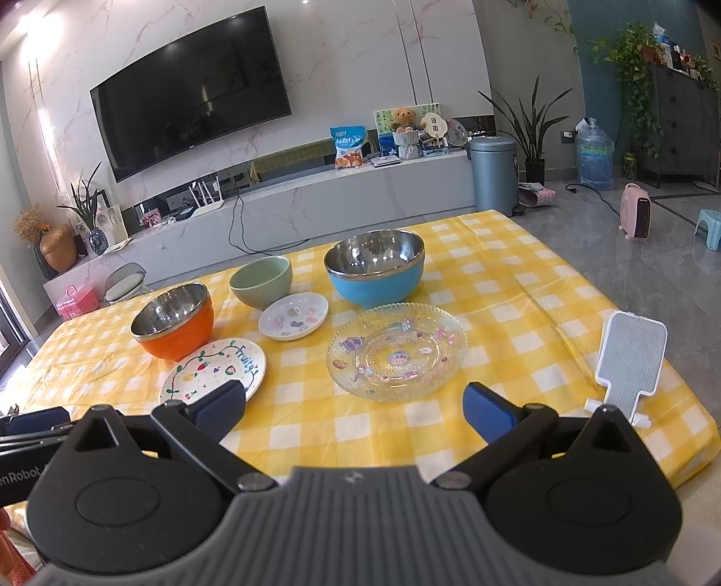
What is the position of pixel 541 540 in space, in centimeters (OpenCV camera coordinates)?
(2.9, 3.7, 3.7)

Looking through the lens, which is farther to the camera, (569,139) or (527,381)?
(569,139)

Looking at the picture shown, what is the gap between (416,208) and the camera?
5.820 feet

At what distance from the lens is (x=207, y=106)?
1520 millimetres

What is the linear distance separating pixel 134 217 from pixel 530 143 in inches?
101.75

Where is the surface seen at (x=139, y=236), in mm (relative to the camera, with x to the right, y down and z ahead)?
(-1349, -416, 1784)

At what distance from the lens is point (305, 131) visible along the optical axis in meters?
1.75

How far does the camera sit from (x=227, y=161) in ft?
5.89

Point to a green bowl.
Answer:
[261, 281]

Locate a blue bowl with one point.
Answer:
[375, 269]

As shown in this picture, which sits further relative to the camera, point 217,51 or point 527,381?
point 217,51

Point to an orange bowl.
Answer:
(175,319)

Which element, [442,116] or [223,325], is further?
[442,116]

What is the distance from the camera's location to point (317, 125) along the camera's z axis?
1.73 metres

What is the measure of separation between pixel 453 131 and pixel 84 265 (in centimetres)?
254.9

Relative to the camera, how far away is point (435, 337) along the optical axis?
1.195 feet

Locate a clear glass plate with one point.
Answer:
(397, 352)

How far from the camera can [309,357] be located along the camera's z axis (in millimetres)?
387

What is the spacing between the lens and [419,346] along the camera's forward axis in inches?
14.22

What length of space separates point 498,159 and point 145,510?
1.73m

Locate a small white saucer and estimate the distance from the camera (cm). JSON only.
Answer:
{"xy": [293, 315], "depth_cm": 46.3}

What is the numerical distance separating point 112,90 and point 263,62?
981 mm

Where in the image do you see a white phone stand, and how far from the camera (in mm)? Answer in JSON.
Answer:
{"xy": [628, 355], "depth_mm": 223}
